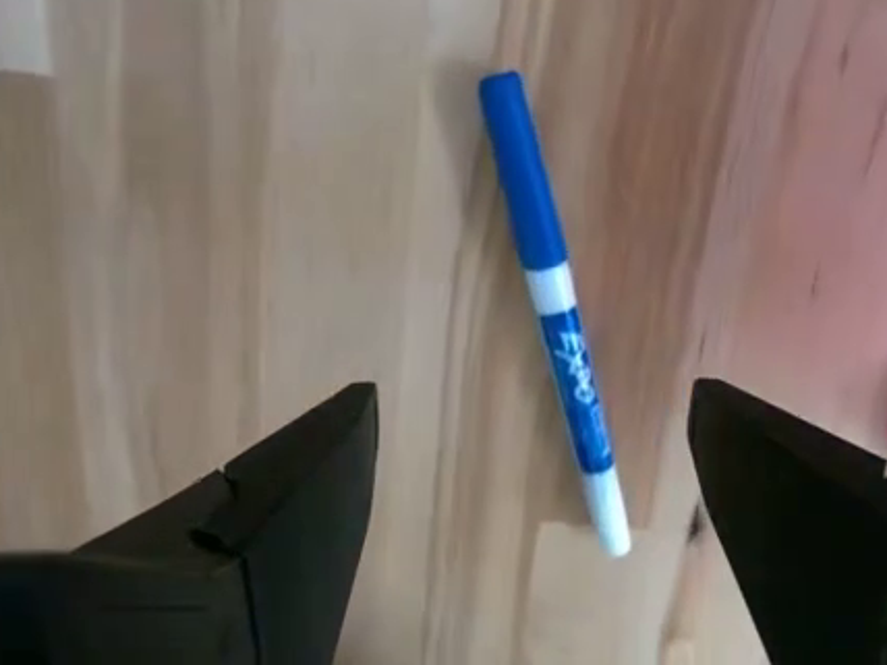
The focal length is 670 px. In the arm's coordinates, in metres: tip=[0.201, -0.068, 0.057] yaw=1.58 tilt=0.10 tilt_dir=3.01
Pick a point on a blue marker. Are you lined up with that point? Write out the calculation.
Blue marker: pixel (552, 309)
Going straight down, the gripper lands at: (515, 294)
Offset right in the picture: about 0.009 m
Offset up in the picture: about -0.001 m
Picture right, in the arm's axes = (cos(yaw), sin(yaw)) = (cos(1.58), sin(1.58)) = (-0.009, 1.000)
Picture up, in the arm's axes = (-sin(yaw), cos(yaw)) = (-1.000, -0.009)
Move = offset right * picture right + offset up * picture up = 0.009 * (-0.009, 1.000) + (-0.001) * (-1.000, -0.009) = (0.001, 0.009) m
Target = tip + move = (0.201, -0.068) + (0.001, 0.009) = (0.202, -0.059) m
Distance to move = sqrt(0.001^2 + 0.009^2) = 0.009 m
Lined up (within 0.02 m)? 0.009 < 0.02, so yes
